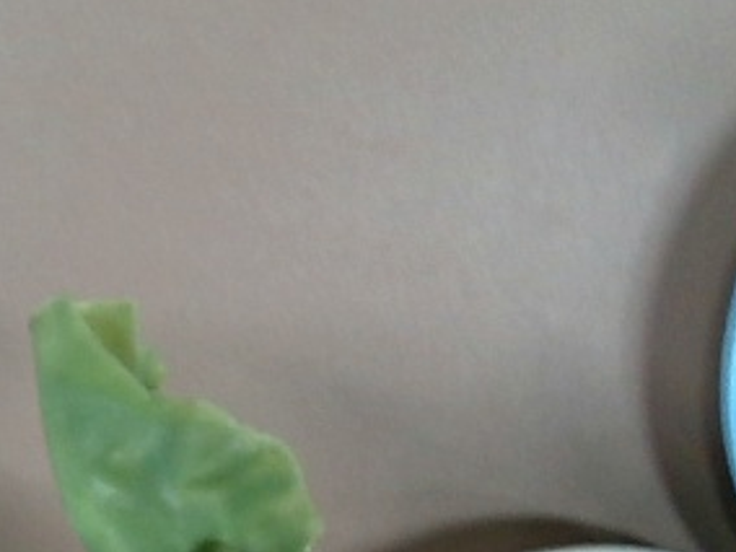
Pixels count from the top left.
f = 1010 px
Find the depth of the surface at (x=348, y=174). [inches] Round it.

11 inches

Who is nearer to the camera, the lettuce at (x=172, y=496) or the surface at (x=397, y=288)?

The lettuce at (x=172, y=496)

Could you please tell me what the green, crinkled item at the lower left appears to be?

A piece of leafy lettuce

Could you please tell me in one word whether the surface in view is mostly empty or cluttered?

Empty

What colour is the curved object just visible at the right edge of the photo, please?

The curved object at the right edge is light blue.

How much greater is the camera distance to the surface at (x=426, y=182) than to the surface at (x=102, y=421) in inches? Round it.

6 inches

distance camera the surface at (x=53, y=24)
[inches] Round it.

10 inches

